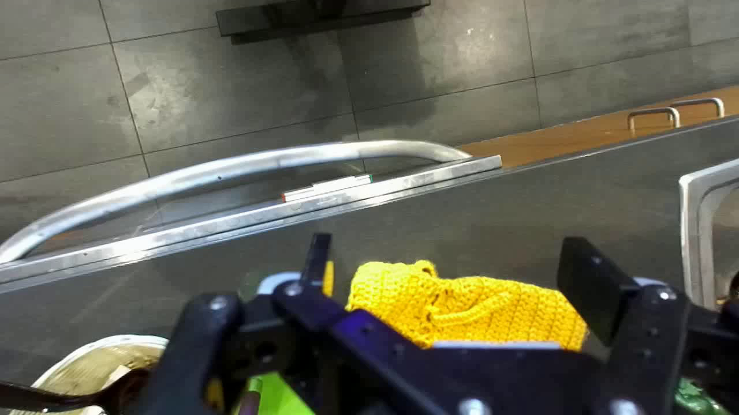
depth from camera for the yellow knitted cloth seen at [491, 325]
Use mm. No need to be exact. -> Roughly 438 mm.
Need the farther of point [602, 251] and point [224, 219] from the camera. -> Point [602, 251].
Okay, point [163, 302] versus point [289, 347]: which one's closer to the camera? -> Point [289, 347].
What's the depth of point [288, 98] in this frame, in mm? No need to be exact. -> Roughly 1228 mm.
i need the depth for point [474, 306]
Use mm. No need to be exact. -> Roughly 430 mm.
